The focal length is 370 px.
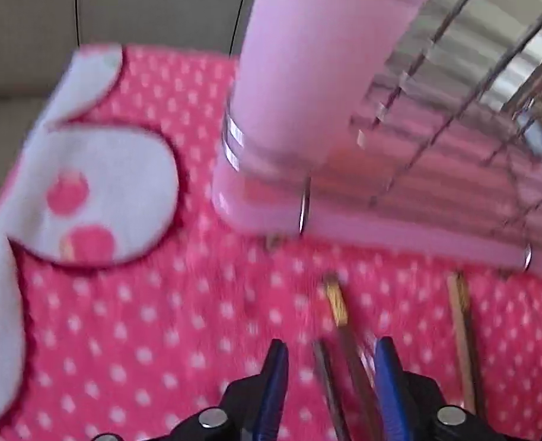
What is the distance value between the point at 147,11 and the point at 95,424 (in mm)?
842

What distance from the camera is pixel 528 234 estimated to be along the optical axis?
8.79 inches

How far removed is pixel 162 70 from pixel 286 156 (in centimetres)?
16.7

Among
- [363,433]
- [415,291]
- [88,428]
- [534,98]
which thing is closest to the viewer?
[88,428]

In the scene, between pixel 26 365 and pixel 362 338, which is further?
pixel 362 338

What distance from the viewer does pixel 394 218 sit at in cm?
20.4

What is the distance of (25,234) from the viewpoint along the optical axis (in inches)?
7.34

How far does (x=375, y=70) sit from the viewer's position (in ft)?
0.45

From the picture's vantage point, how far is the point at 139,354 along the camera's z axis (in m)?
0.17

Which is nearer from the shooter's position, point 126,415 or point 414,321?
point 126,415

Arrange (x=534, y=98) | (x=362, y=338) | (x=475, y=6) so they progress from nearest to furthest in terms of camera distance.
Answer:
1. (x=362, y=338)
2. (x=534, y=98)
3. (x=475, y=6)

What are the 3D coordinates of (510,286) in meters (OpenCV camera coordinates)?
(0.189, 0.050, 0.244)

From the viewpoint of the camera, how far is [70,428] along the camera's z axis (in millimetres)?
141

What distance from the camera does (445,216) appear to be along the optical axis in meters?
0.21

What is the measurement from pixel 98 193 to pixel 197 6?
2.313 ft

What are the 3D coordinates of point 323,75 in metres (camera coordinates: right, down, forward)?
(0.018, -0.055, 0.130)

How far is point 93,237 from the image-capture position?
0.20 m

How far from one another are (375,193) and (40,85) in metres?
1.02

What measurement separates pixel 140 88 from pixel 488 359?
32.7cm

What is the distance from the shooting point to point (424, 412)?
0.07m

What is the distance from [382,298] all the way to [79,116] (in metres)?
0.25

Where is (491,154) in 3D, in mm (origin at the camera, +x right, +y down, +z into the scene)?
(173, -57, 252)

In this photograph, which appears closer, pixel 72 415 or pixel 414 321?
pixel 72 415
